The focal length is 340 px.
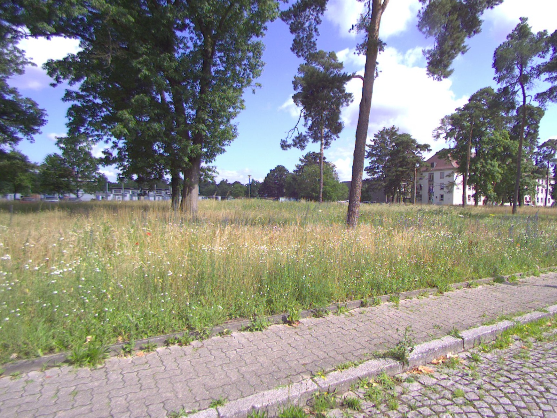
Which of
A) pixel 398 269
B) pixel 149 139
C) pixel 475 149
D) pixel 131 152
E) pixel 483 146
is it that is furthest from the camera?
pixel 475 149

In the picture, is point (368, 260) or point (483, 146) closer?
point (368, 260)

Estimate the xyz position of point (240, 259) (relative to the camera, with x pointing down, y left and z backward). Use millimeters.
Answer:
(718, 553, -5065)

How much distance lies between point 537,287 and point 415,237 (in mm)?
2121

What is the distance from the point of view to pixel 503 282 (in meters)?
6.01

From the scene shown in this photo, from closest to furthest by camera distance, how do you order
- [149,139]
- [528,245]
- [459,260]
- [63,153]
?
[459,260], [528,245], [149,139], [63,153]

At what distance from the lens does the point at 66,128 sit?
2384 cm

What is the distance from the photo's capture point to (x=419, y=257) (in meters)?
5.98

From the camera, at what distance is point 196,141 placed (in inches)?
1021

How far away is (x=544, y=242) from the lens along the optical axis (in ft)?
26.5

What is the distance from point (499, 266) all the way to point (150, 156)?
68.7ft

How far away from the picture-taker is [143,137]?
82.8ft

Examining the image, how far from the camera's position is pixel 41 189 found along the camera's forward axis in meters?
71.8

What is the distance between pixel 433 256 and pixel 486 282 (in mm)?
970

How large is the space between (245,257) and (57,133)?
23.4m

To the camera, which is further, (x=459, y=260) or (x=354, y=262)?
(x=459, y=260)

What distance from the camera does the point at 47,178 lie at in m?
70.8

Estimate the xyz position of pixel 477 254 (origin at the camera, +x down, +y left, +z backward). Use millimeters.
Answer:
(858, -3953, -6637)

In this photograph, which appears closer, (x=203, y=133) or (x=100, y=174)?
(x=203, y=133)

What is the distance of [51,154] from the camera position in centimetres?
6934

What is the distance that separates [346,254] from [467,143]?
55.5 meters

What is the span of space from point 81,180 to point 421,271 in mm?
77437

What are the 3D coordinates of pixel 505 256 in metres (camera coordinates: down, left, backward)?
(0.99, -4.91, -7.20)
